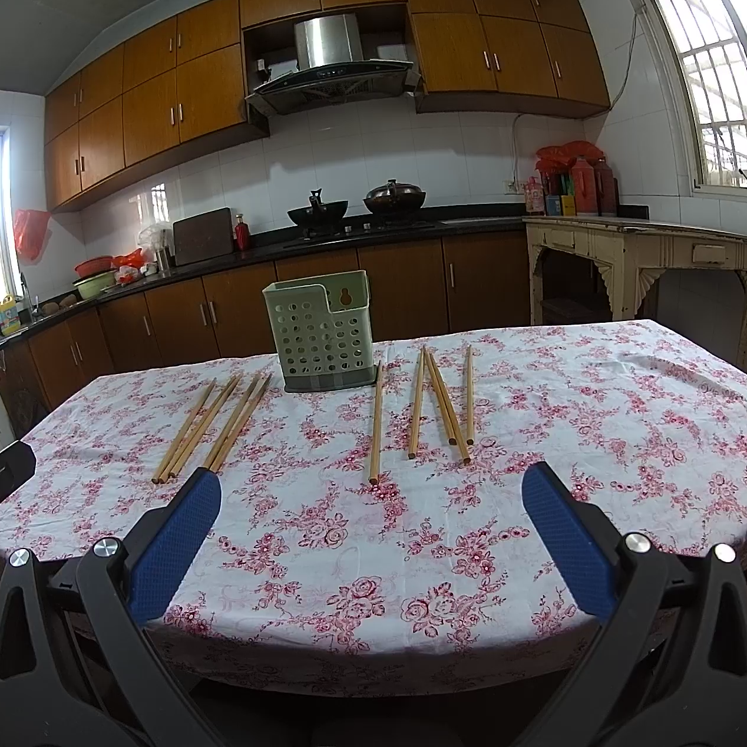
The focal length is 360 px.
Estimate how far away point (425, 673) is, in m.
0.153
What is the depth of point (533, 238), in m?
1.403
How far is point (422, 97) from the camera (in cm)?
154.0
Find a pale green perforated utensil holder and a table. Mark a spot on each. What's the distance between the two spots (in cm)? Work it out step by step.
Pale green perforated utensil holder: at (323, 341), depth ≈ 46.3 cm
Table: at (668, 423), depth ≈ 29.3 cm
Difference in the image plane ≈ 39.4 cm
Depth difference = 46.3 − 29.3 = 17.0 cm
Total distance = √(difference in the image plane² + depth difference²) = √(39.4² + 17.0²) = 42.9 cm
